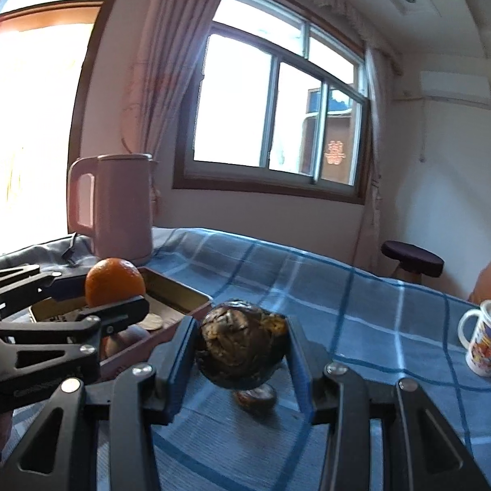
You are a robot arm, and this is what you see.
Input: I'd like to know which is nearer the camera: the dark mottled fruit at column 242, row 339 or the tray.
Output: the dark mottled fruit
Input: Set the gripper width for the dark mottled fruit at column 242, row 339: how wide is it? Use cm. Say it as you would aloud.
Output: four centimetres
